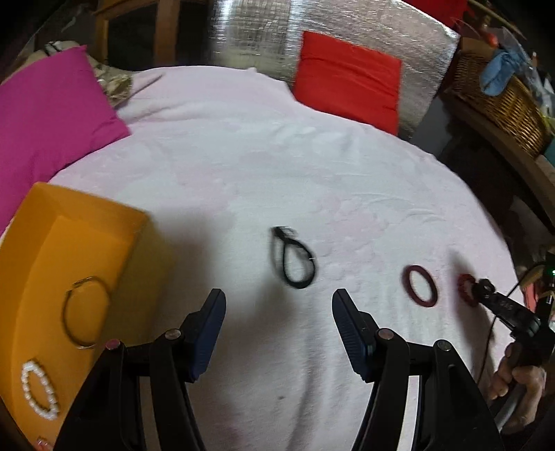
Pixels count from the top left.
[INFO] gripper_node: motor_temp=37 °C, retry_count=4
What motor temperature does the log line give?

37 °C

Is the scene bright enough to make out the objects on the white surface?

Yes, the lighting is bright enough to see them clearly.

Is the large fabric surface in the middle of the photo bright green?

No, it's white.

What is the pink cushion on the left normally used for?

Resting or leaning on comfortably

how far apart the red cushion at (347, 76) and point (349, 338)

around 782 mm

